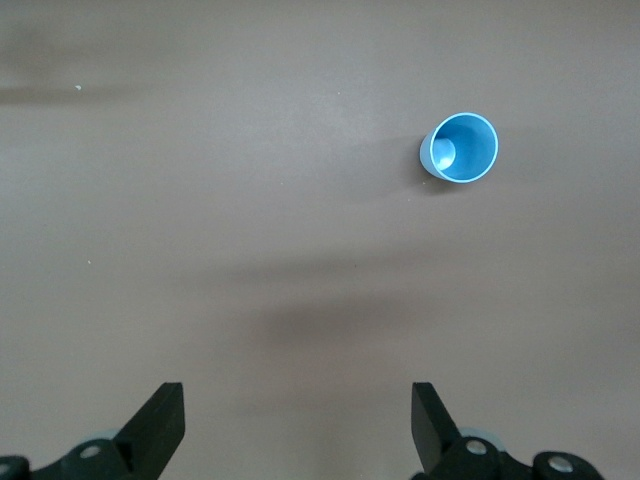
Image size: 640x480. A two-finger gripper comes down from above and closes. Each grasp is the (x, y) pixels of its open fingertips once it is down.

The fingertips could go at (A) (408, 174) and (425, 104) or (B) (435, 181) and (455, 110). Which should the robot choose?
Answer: B

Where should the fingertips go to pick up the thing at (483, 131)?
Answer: [[453, 112], [463, 185]]

